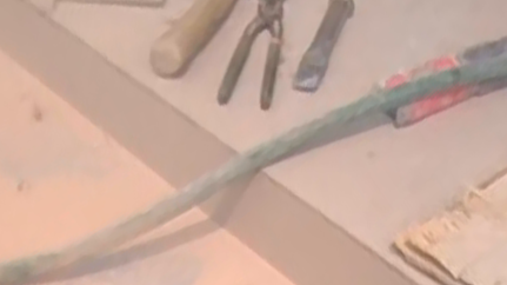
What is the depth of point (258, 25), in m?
1.00
